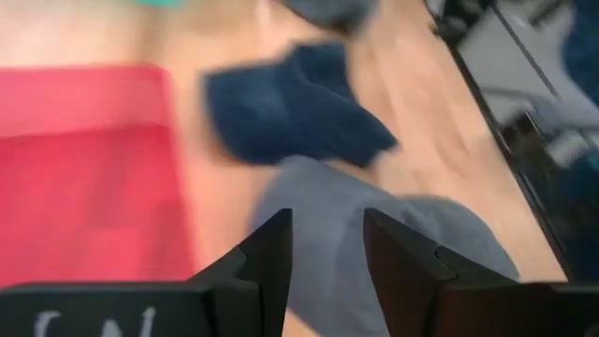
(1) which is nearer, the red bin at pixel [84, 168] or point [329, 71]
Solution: The red bin at pixel [84, 168]
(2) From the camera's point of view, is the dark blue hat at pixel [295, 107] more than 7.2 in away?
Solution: Yes
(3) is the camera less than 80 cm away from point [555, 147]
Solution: Yes
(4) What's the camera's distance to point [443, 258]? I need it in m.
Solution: 0.067 m
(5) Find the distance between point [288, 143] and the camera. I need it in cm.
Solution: 31.4 cm
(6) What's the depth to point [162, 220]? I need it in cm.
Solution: 26.0 cm
